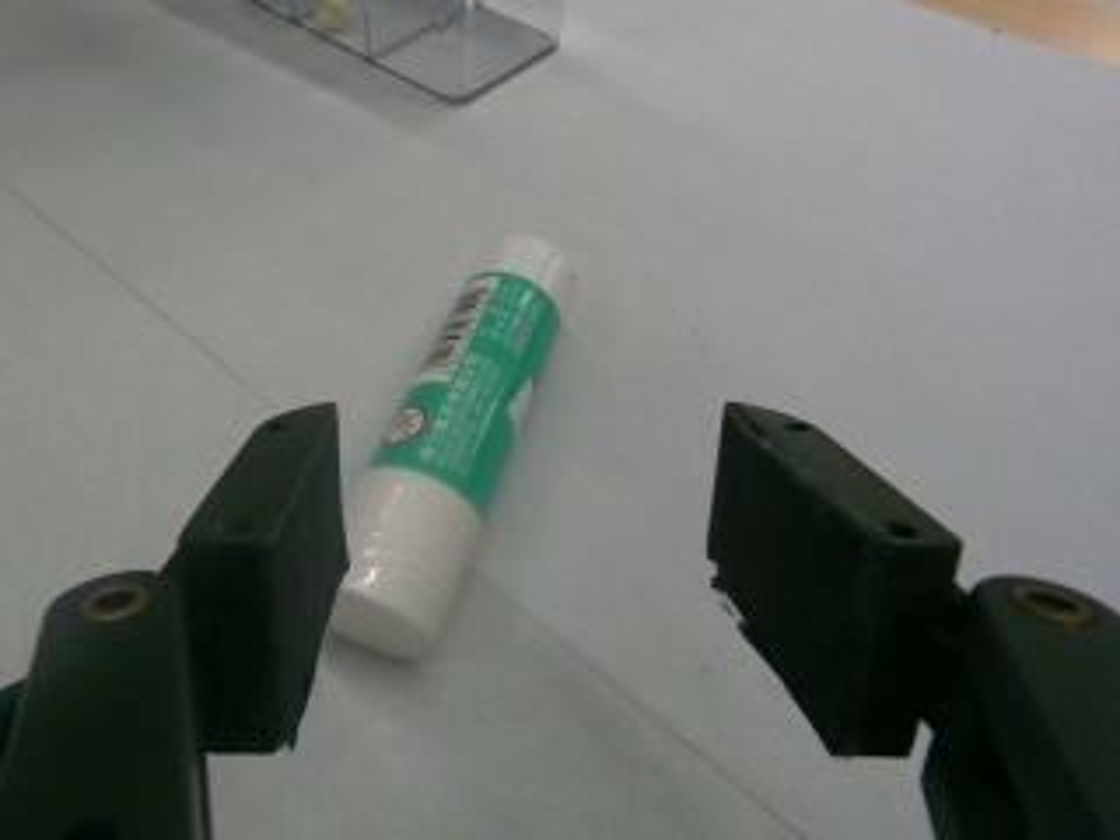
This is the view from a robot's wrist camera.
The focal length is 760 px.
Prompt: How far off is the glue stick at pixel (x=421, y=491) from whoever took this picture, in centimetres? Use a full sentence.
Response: The range from the camera to the glue stick at pixel (x=421, y=491) is 13.8 centimetres.

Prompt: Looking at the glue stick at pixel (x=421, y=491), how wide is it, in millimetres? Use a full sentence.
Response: From the image, the width of the glue stick at pixel (x=421, y=491) is estimated at 23 millimetres.

